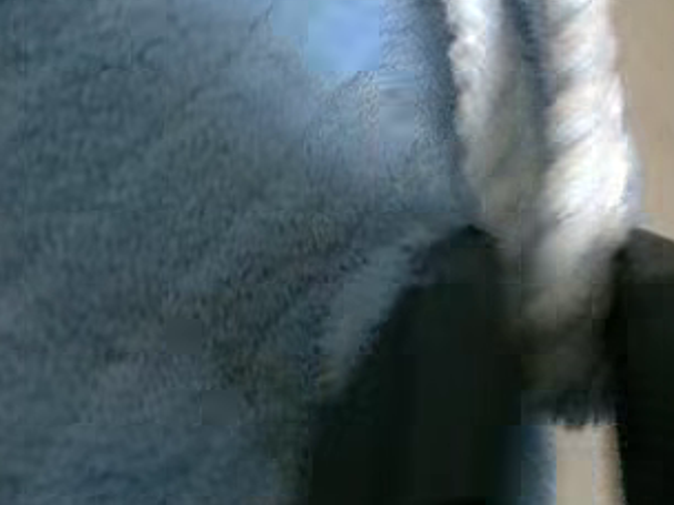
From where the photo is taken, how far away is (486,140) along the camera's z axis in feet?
0.30

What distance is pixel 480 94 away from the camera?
0.305 ft

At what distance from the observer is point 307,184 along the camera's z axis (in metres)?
0.10

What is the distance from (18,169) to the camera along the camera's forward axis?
8.8 cm

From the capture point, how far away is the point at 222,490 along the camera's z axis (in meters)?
0.09

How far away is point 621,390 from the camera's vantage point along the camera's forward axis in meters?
0.08

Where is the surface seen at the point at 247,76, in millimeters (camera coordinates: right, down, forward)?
(-10, -20, 100)

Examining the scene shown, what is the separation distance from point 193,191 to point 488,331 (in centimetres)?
3.7

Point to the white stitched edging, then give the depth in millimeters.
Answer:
(504, 45), 93 millimeters

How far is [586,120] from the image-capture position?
8.6 cm

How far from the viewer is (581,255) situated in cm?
8.3

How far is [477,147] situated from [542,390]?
27 mm

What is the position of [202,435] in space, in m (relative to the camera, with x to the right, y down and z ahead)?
(-0.012, 0.017, 0.087)
